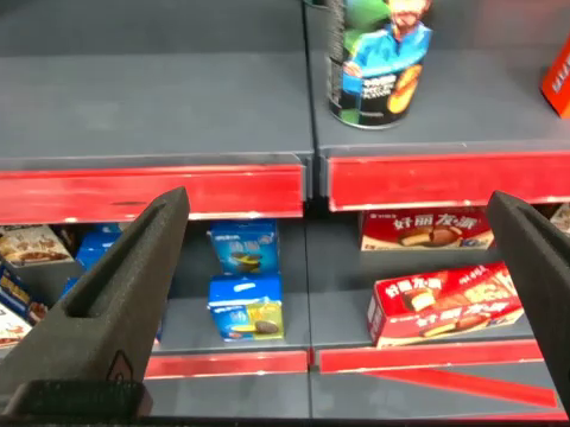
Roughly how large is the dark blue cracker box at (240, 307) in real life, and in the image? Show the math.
Physical span ≈ 9.8 cm
Edge pixels: (209, 309), (280, 306)
Span in the image = sqrt((280 - 209)^2 + (309 - 306)^2) = 71 px
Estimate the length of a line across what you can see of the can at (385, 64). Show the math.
Physical span ≈ 6.8 cm
Edge pixels: (327, 64), (422, 64)
Span in the image = 422 - 327 = 95 px
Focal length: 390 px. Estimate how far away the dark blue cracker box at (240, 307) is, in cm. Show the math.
Distance = focal length * physical span / span in the image = 390 * 9.8 / 71 = 53.8 cm
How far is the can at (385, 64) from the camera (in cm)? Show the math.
Distance = focal length * physical span / span in the image = 390 * 6.8 / 95 = 27.9 cm
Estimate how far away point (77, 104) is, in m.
0.32
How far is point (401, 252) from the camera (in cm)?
73.9
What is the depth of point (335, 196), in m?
0.30
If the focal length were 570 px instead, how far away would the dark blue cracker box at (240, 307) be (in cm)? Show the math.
Distance = focal length * physical span / span in the image = 570 * 9.8 / 71 = 78.7 cm
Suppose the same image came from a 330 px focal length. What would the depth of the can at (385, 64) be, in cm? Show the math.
Distance = focal length * physical span / span in the image = 330 * 6.8 / 95 = 23.6 cm
